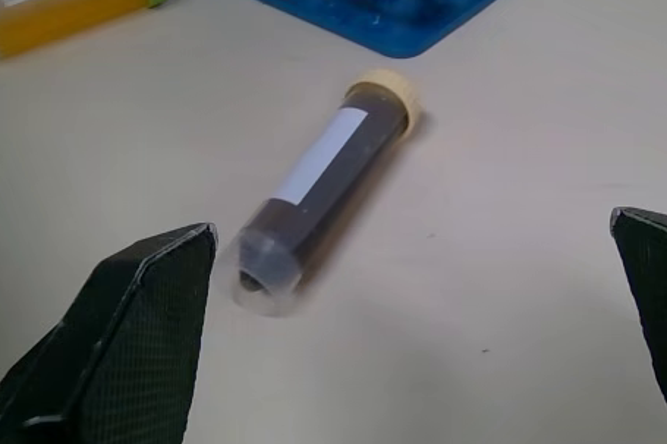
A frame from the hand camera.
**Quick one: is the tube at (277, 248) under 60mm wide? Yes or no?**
yes

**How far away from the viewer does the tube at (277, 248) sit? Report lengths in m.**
0.191m

